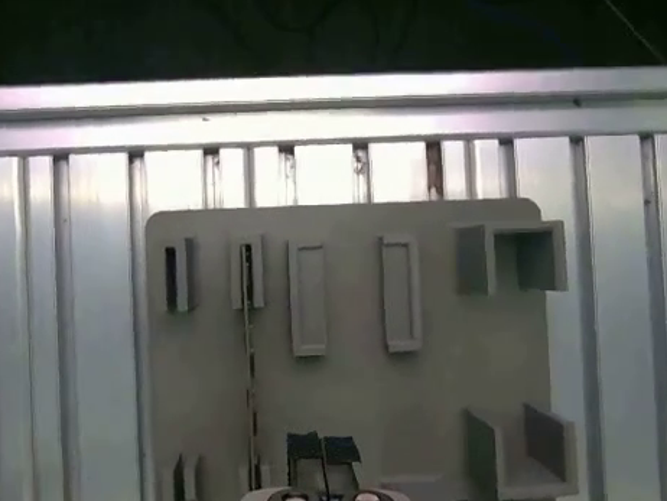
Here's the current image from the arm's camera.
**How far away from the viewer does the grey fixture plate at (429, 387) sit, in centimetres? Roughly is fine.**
30 cm

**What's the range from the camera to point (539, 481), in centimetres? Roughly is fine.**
28 cm

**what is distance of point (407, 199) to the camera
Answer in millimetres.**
310 mm

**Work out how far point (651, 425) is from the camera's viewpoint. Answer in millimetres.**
326 mm

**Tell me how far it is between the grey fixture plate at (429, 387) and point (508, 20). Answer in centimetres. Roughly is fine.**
106 cm

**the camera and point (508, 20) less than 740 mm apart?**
nope

